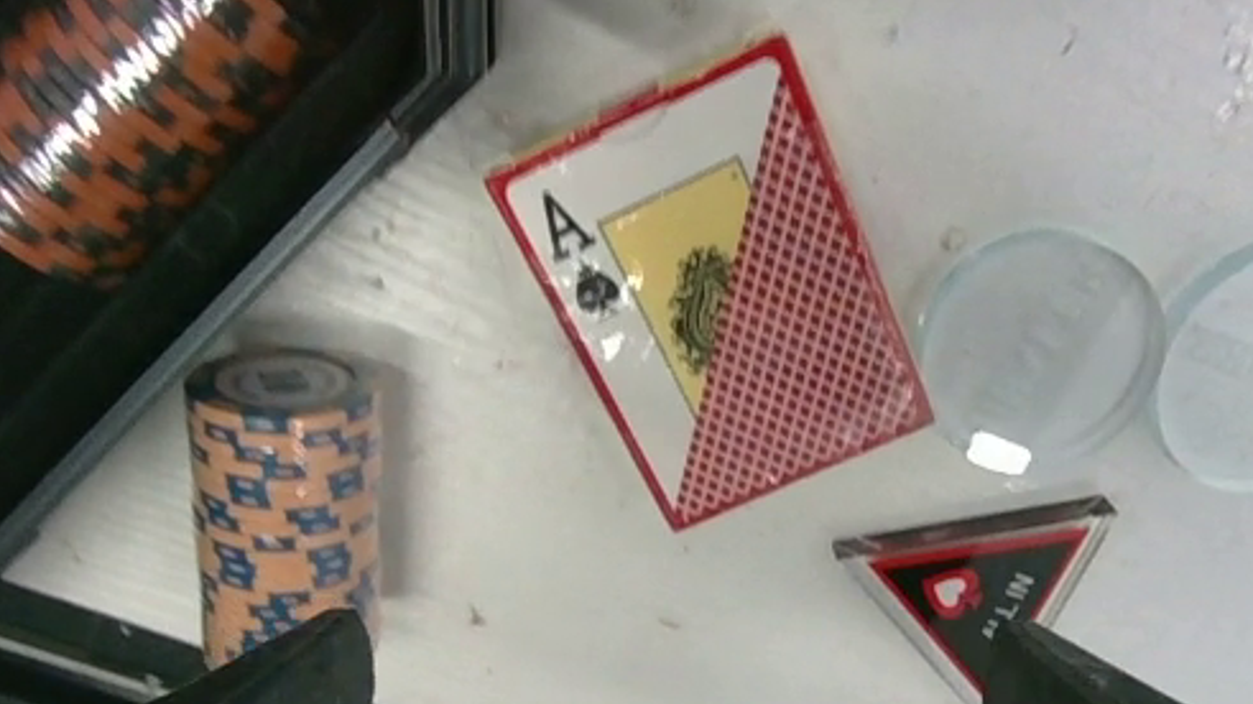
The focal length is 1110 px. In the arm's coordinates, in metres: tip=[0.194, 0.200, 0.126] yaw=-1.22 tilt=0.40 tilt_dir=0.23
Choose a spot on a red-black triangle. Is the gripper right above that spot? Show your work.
Red-black triangle: pixel (976, 587)
Where the gripper would land: (657, 366)
Error right in the picture ≈ 0.081 m
Error up in the picture ≈ -0.067 m
Picture right, in the arm's axes = (cos(yaw), sin(yaw)) = (cos(-1.22), sin(-1.22)) = (0.344, -0.939)
Picture up, in the arm's axes = (-sin(yaw), cos(yaw)) = (0.939, 0.344)
Move = error right × picture right + error up × picture up = 0.081 × (0.344, -0.939) + (-0.067) × (0.939, 0.344) = (-0.035, -0.099) m
Goal = tip + move = (0.194, 0.200) + (-0.035, -0.099) = (0.159, 0.101) m
Length of the move = √((-0.035)² + (-0.099)²) = 0.105 m
Lined up (within 0.02 m)? 0.105 ≥ 0.02, so no
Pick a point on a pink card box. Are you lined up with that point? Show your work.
Pink card box: pixel (715, 281)
Where the gripper would land: (657, 366)
Error right in the picture ≈ 0.013 m
Error up in the picture ≈ 0.018 m
Picture right, in the arm's axes = (cos(yaw), sin(yaw)) = (cos(-1.22), sin(-1.22)) = (0.344, -0.939)
Picture up, in the arm's axes = (-sin(yaw), cos(yaw)) = (0.939, 0.344)
Move = error right × picture right + error up × picture up = 0.013 × (0.344, -0.939) + 0.018 × (0.939, 0.344) = (0.021, -0.006) m
Goal = tip + move = (0.194, 0.200) + (0.021, -0.006) = (0.215, 0.194) m
Length of the move = √(0.021² + (-0.006)²) = 0.022 m
Lined up (within 0.02 m)? 0.022 ≥ 0.02, so no
